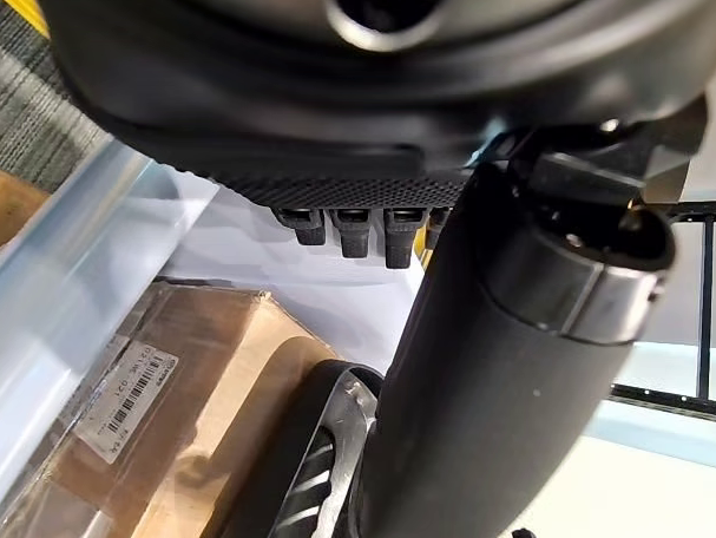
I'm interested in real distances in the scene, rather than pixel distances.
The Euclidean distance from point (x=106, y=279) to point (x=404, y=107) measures 88 millimetres.
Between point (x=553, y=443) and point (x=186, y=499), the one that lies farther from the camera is point (x=186, y=499).
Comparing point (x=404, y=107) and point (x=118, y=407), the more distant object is point (x=118, y=407).
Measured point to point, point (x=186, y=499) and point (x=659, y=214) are 208 millimetres apart.
